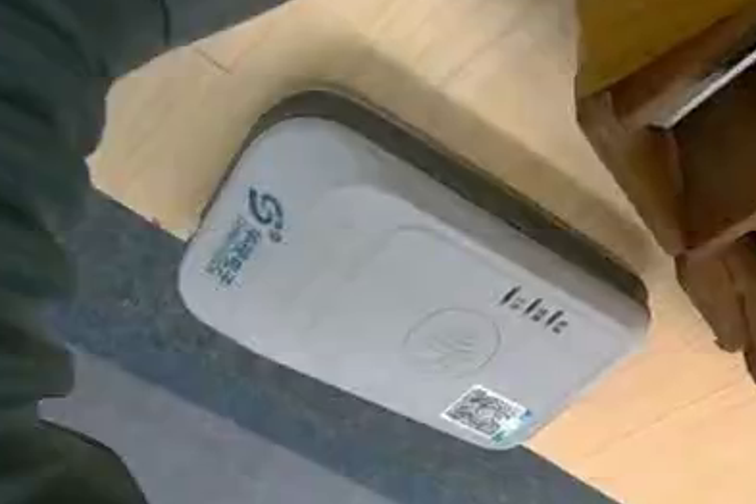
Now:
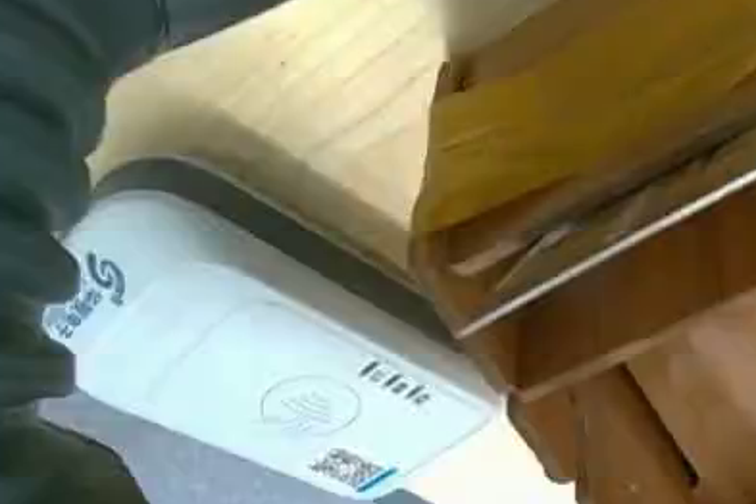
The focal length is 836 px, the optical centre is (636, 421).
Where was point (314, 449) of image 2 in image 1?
[454, 392]
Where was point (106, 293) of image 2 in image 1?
[265, 230]
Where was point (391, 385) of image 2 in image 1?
[531, 312]
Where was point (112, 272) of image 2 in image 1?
[272, 207]
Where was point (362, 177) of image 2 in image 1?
[498, 98]
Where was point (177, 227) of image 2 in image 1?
[331, 155]
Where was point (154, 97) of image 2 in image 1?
[305, 29]
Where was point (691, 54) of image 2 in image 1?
out of view
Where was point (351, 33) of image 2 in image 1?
out of view
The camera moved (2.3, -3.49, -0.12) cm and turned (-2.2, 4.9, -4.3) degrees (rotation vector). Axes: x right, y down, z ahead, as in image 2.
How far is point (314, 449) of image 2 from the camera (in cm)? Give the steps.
Same point in image 1: (454, 392)
Lens distortion: small
Corrected for the turn = (454, 392) rotated by (2.2, -4.9, 4.3) degrees = (381, 342)
Disparity in y = 342 − 449 = -107 px
Pixels from centre = 342 − 421 = -79 px
Depth = (focal length × move down − pixels from centre × move ahead) ÷ disparity = (836 × (-3.49) − (-79) × (-0.12)) ÷ (-107) = (-2917.64 − 9.48) ÷ (-107) = -2927.12 ÷ (-107) = 27.4 cm
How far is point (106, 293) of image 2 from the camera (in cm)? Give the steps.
Same point in image 1: (265, 230)
Lens distortion: small
Corrected for the turn = (265, 230) rotated by (2.2, -4.9, 4.3) degrees = (189, 155)
Disparity in y = 155 − 293 = -138 px
Pixels from centre = 155 − 421 = -266 px
Depth = (focal length × move down − pixels from centre × move ahead) ÷ disparity = (836 × (-3.49) − (-266) × (-0.12)) ÷ (-138) = (-2917.64 − 31.92) ÷ (-138) = -2949.56 ÷ (-138) = 21.4 cm
